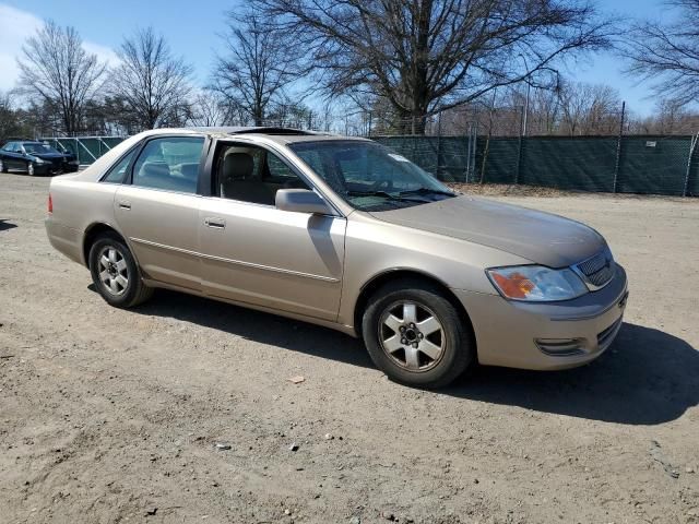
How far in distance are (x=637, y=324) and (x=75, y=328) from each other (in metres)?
4.75

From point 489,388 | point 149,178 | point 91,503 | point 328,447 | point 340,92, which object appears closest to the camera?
point 91,503

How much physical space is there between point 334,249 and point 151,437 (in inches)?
63.4

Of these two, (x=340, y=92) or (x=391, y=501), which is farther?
(x=340, y=92)

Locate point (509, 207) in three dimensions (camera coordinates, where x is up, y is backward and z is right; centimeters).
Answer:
(44, -476, 130)

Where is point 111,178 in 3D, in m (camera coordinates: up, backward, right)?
(0.76, -5.30, -2.15)

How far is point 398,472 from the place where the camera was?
2.91 meters

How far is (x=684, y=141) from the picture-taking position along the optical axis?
18.4 metres

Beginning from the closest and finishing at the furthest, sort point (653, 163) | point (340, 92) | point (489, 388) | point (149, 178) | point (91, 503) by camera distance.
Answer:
point (91, 503)
point (489, 388)
point (149, 178)
point (653, 163)
point (340, 92)

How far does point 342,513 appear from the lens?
2.59 m

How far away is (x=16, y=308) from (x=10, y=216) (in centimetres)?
661

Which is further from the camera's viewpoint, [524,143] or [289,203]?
[524,143]

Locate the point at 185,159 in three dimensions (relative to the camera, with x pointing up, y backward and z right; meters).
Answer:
(0.85, -4.91, -1.37)

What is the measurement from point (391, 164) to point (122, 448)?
3016 millimetres

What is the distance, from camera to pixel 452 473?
9.58ft

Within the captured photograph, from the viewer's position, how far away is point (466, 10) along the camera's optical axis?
2531 cm

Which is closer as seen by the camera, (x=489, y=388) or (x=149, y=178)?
(x=489, y=388)

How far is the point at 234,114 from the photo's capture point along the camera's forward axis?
44438mm

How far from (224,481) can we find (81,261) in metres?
3.49

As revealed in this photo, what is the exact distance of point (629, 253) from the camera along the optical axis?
8195mm

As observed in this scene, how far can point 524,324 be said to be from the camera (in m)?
3.41

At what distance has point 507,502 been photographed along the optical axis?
2689 millimetres

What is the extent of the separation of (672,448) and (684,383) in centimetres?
94
